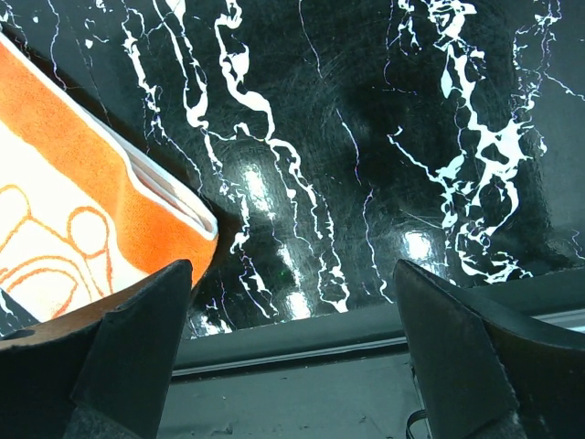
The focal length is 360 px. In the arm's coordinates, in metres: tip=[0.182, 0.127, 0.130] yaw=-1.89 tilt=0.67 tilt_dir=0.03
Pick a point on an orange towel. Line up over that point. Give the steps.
Orange towel: at (94, 217)
Going straight down, the gripper lands at: (337, 210)
Offset right in the picture ≈ -0.193 m
Offset up in the picture ≈ -0.010 m
Picture right, in the arm's axes = (cos(yaw), sin(yaw)) = (cos(-1.89), sin(-1.89)) = (-0.314, -0.949)
Picture up, in the arm's axes = (-sin(yaw), cos(yaw)) = (0.949, -0.314)
Move = offset right * picture right + offset up * picture up = -0.193 * (-0.314, -0.949) + (-0.010) * (0.949, -0.314) = (0.051, 0.186) m
New position = tip + move = (0.182, 0.127) + (0.051, 0.186) = (0.233, 0.313) m
Length of the move = sqrt(0.051^2 + 0.186^2) = 0.193 m
Lined up to begin with (within 0.02 m)? 0.193 >= 0.02, so no
